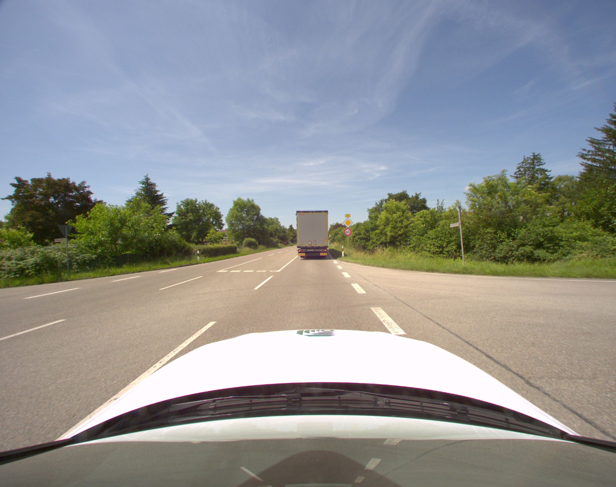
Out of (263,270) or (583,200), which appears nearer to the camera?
(263,270)

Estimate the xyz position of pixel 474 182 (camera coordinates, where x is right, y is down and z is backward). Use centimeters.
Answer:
(1036, -377, -1477)

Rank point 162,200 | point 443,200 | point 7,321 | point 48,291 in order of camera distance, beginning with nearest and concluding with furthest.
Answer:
point 7,321
point 48,291
point 443,200
point 162,200

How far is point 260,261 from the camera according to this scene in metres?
18.1

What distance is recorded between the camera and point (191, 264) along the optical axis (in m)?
17.5

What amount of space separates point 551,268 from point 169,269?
19970 mm

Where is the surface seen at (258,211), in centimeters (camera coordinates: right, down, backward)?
(-1154, -650, -4903)

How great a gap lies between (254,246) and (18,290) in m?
31.6

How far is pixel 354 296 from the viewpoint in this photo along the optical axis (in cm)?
636

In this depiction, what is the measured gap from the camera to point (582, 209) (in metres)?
14.1

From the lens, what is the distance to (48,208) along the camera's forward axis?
3151 centimetres

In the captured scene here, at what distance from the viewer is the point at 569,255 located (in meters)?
10.3

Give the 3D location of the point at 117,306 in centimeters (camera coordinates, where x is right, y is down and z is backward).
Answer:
(-486, 157, -575)

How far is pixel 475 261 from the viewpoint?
1216cm

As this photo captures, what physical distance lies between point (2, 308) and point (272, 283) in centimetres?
701

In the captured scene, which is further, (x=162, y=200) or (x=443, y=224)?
(x=162, y=200)

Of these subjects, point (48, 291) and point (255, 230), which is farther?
point (255, 230)

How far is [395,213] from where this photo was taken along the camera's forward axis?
21495 millimetres

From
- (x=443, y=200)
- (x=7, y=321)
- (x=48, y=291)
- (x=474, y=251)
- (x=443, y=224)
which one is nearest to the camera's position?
(x=7, y=321)

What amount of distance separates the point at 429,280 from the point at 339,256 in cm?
1168

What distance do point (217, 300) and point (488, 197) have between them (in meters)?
14.9

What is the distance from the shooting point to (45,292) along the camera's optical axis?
8362 millimetres

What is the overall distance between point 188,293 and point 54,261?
39.8 feet
